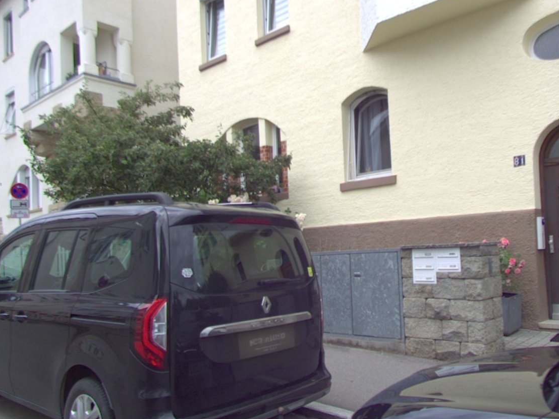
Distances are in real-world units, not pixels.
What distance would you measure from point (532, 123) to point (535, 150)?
14.2 inches

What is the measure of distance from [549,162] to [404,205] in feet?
7.51

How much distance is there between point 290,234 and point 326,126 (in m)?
5.91

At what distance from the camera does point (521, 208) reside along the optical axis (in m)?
6.73

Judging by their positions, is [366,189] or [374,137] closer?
[366,189]

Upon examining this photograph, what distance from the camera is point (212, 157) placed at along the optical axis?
8.40m

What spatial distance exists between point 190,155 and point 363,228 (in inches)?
124

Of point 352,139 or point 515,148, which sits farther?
point 352,139

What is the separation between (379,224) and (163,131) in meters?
4.53

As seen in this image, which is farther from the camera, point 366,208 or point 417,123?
point 366,208

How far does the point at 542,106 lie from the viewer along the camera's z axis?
6.63 metres

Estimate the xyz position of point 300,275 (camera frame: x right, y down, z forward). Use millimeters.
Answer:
(168, 484, 3777)

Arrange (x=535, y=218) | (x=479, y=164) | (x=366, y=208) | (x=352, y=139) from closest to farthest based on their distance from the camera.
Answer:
(x=535, y=218)
(x=479, y=164)
(x=366, y=208)
(x=352, y=139)

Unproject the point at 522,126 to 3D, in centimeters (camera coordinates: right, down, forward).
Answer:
(339, -113, 678)

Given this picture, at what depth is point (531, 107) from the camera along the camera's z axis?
22.0 ft

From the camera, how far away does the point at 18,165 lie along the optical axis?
21.0 meters

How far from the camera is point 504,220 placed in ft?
22.5

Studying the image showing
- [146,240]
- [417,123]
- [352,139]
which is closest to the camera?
[146,240]

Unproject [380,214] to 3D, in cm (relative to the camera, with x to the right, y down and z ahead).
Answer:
(173, 8, 847)

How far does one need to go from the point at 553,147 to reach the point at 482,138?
973mm

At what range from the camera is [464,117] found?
7.43 m

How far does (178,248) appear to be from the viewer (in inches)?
125

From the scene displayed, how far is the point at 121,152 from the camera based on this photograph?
9050 millimetres
